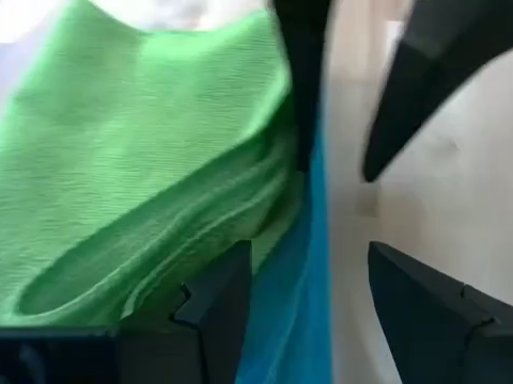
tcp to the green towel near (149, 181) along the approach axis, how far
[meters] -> ~0.048 m.
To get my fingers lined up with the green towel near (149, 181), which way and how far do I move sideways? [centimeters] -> Left by 6.7 cm.
